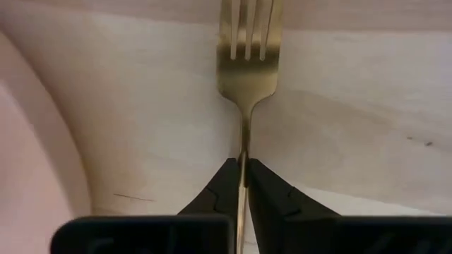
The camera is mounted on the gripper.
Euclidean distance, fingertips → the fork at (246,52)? 5.2 cm
